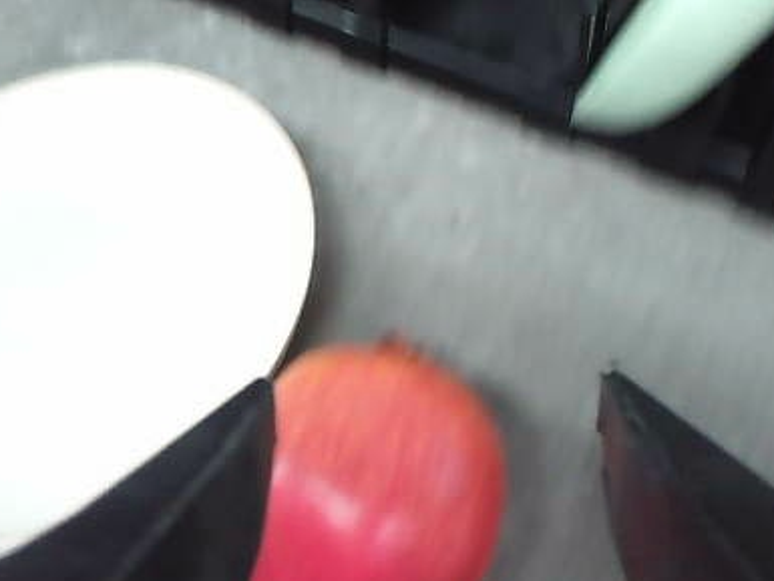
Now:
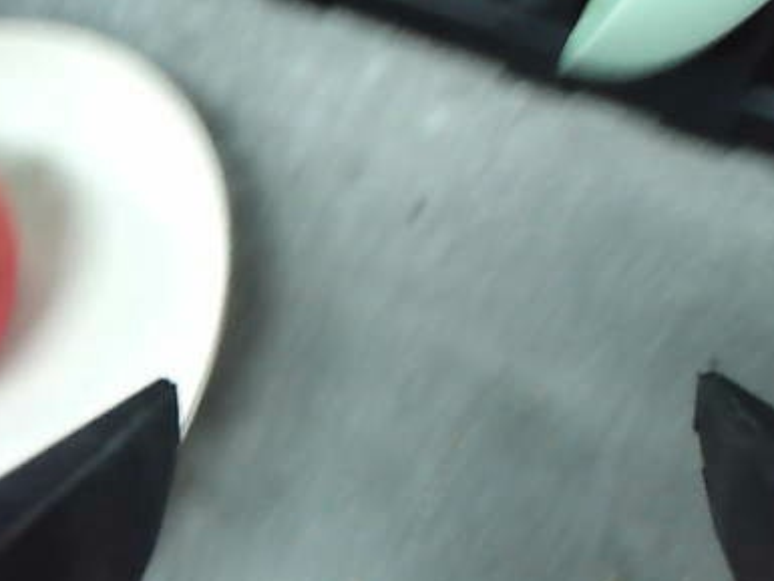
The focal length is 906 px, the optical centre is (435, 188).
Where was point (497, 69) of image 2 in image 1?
[515, 120]
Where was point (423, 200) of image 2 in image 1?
[457, 215]
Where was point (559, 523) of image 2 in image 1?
[553, 446]
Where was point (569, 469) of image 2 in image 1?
[562, 409]
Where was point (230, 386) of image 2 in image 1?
[305, 342]
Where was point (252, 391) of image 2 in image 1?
[322, 346]
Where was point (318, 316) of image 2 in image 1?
[374, 295]
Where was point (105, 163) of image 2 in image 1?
[209, 176]
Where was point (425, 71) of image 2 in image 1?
[462, 122]
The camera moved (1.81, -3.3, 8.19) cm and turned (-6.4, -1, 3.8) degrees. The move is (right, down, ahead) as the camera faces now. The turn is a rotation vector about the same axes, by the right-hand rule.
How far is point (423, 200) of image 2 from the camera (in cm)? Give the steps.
Match in image 1: (457, 215)
Lens distortion: small
Without the rotation = (457, 215) rotated by (6.4, 1, -3.8) degrees = (471, 112)
Shift in y = 112 - 200 = -88 px
Pixels from centre = 112 - 188 = -76 px
Depth = (focal length * move down - pixels from centre * move ahead) / shift = (906 * (-3.3) - (-76) * 8.19) / (-88) = (-2989.8 - (-622.44)) / (-88) = -2367.36 / (-88) = 26.9 cm
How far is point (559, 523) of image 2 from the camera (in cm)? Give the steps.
Match in image 1: (553, 446)
Lens distortion: small
Without the rotation = (553, 446) rotated by (6.4, 1, -3.8) degrees = (579, 331)
Shift in y = 331 - 523 = -192 px
Pixels from centre = 331 - 188 = 143 px
Depth = (focal length * move down - pixels from centre * move ahead) / shift = (906 * (-3.3) - 143 * 8.19) / (-192) = (-2989.8 - 1171.17) / (-192) = -4160.97 / (-192) = 21.7 cm
